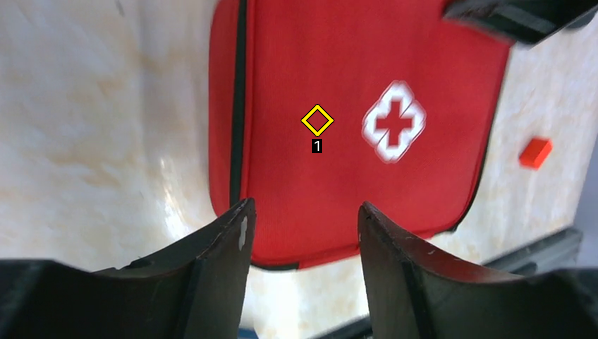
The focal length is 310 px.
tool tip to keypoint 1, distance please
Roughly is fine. The fingertips are 80 mm from keypoint 1.
